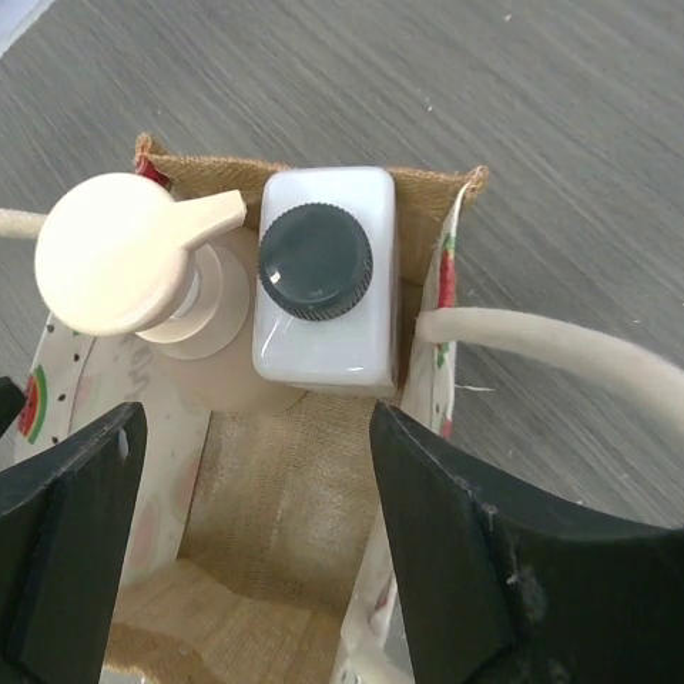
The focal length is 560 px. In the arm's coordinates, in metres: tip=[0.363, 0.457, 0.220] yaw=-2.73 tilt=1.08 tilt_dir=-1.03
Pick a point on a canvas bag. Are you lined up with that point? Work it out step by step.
Canvas bag: at (258, 577)
Spot straight below the gripper: (337, 439)
Gap right in the picture ≈ -0.051 m
Gap up in the picture ≈ -0.084 m
Picture right, in the arm's axes = (cos(yaw), sin(yaw)) = (cos(-2.73), sin(-2.73)) = (-0.916, -0.400)
Picture up, in the arm's axes = (-sin(yaw), cos(yaw)) = (0.400, -0.916)
Move = gap right × picture right + gap up × picture up = -0.051 × (-0.916, -0.400) + (-0.084) × (0.400, -0.916) = (0.013, 0.097) m
Target = tip + move = (0.363, 0.457) + (0.013, 0.097) = (0.376, 0.554) m
Distance to move = √(0.013² + 0.097²) = 0.098 m
Lined up (within 0.02 m)? 0.098 ≥ 0.02, so no
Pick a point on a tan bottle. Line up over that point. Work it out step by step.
Tan bottle: at (131, 260)
Spot straight below the gripper: (337, 439)
Gap right in the picture ≈ -0.035 m
Gap up in the picture ≈ 0.043 m
Picture right, in the arm's axes = (cos(yaw), sin(yaw)) = (cos(-2.73), sin(-2.73)) = (-0.916, -0.400)
Picture up, in the arm's axes = (-sin(yaw), cos(yaw)) = (0.400, -0.916)
Move = gap right × picture right + gap up × picture up = -0.035 × (-0.916, -0.400) + 0.043 × (0.400, -0.916) = (0.049, -0.025) m
Target = tip + move = (0.363, 0.457) + (0.049, -0.025) = (0.412, 0.432) m
Distance to move = √(0.049² + (-0.025)²) = 0.055 m
Already lined up (within 0.02 m)? 0.055 ≥ 0.02, so no
